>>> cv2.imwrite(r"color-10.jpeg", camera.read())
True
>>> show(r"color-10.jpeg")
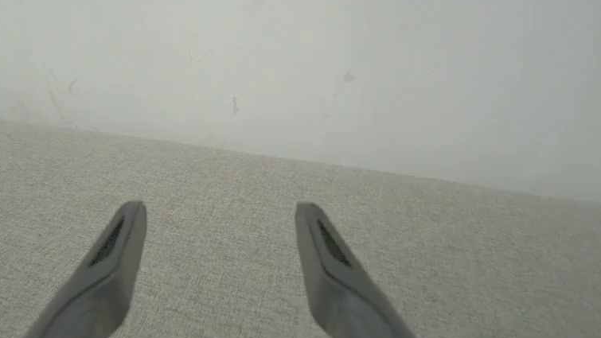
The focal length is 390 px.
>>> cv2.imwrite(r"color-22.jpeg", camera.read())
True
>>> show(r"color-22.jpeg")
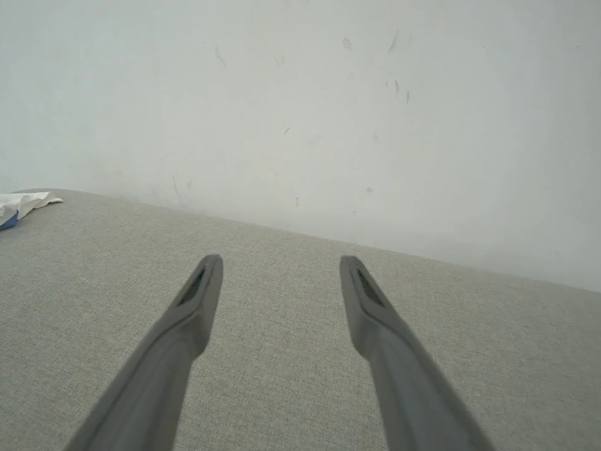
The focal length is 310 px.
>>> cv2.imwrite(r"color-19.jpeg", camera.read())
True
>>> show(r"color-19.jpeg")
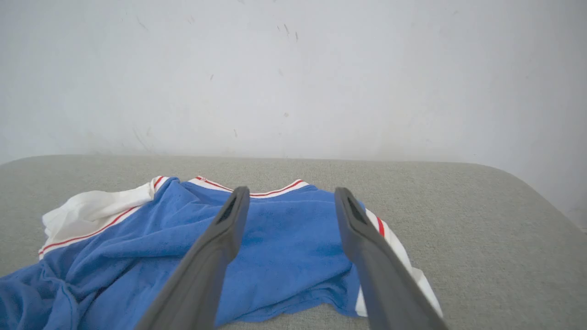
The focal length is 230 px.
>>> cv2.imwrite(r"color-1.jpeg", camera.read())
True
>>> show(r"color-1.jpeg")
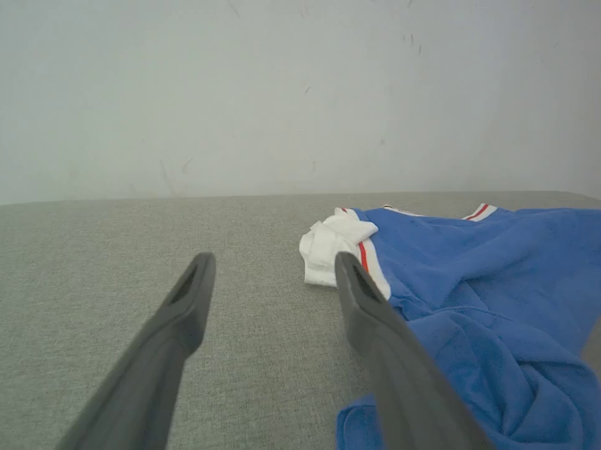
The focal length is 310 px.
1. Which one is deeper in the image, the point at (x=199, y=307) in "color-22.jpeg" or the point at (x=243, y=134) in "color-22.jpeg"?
the point at (x=243, y=134) in "color-22.jpeg"
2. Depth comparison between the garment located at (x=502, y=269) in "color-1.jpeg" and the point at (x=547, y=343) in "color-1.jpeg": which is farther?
the garment located at (x=502, y=269) in "color-1.jpeg"
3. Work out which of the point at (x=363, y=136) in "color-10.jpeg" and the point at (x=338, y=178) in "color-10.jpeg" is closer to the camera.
the point at (x=338, y=178) in "color-10.jpeg"
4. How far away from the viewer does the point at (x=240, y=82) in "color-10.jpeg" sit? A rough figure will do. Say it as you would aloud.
forty-five centimetres
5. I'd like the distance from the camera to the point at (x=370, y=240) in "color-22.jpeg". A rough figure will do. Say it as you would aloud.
fifty-seven centimetres
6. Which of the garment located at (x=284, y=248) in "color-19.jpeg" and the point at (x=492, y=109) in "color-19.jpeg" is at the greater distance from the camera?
the point at (x=492, y=109) in "color-19.jpeg"
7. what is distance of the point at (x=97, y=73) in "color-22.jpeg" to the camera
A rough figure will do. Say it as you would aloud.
fifty-seven centimetres
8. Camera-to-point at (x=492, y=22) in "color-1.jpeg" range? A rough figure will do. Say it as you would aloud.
fifty-one centimetres
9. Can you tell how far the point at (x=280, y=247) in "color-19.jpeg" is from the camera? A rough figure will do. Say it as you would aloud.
twenty-two centimetres
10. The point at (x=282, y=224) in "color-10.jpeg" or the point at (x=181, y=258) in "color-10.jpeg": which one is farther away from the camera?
the point at (x=282, y=224) in "color-10.jpeg"
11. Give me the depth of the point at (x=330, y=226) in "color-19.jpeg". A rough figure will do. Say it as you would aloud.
twenty-one centimetres
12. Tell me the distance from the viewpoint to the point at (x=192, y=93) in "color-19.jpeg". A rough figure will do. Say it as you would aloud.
forty-eight centimetres
